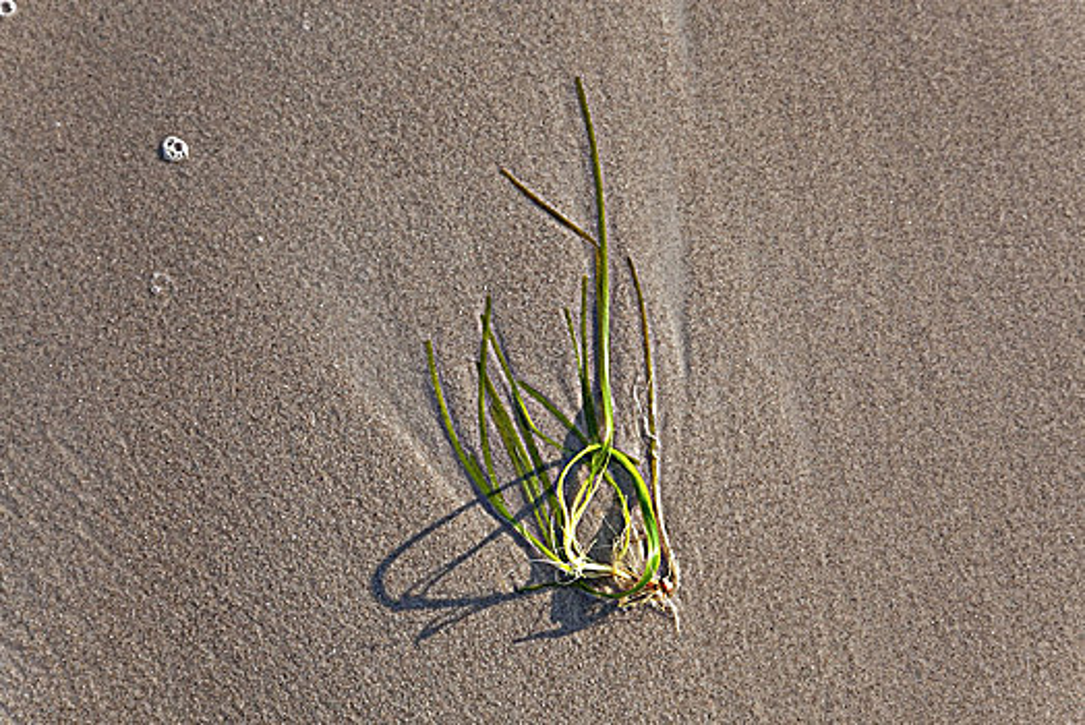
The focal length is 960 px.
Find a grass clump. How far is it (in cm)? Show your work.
Pixel: (576, 444)
Endpoints: (576, 79), (601, 597)
Apparent size = √((601 − 576)² + (597 − 79)²) = 519 px
Actual size ≈ 20.0 cm
Depth = focal length × actual size ÷ apparent size = 960 × 20.0 ÷ 519 = 37.0 cm
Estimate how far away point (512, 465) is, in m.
0.37
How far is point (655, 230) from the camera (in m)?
0.38
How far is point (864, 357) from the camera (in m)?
0.38
